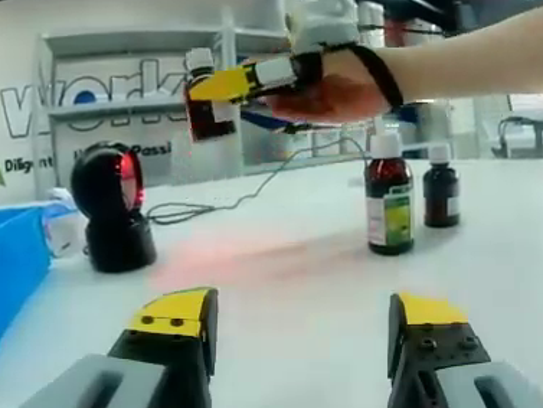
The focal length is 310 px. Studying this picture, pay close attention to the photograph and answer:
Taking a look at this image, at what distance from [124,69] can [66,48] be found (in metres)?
0.598

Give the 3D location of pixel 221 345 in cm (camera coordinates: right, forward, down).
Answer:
(-3.1, 17.0, 8.6)

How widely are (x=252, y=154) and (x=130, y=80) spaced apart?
133.8 cm

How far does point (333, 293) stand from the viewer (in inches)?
8.76

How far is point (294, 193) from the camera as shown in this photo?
2.301 ft

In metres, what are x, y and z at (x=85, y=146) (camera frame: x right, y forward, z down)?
(-1.586, 2.205, -0.436)

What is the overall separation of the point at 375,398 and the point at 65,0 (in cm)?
326.3

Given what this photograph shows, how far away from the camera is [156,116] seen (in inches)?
97.37

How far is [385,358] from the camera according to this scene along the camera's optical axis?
13.9 cm

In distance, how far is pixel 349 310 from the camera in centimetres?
19.4

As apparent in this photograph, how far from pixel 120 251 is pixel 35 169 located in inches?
75.36

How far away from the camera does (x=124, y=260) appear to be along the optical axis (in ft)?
0.951

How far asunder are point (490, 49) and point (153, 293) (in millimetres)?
399

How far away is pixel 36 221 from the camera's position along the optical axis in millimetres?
263

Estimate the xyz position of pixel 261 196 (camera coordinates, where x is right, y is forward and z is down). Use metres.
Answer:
(-0.023, 0.694, -0.016)

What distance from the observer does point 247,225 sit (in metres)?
0.451

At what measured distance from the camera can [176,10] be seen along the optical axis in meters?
2.378

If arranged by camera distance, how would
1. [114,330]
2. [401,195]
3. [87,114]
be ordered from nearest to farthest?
[114,330]
[401,195]
[87,114]

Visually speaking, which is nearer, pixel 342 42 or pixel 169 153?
pixel 342 42

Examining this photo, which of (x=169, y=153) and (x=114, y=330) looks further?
(x=169, y=153)

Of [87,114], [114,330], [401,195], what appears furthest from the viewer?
[87,114]

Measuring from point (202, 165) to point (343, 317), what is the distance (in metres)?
1.858

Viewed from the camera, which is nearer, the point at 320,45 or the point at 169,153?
the point at 320,45
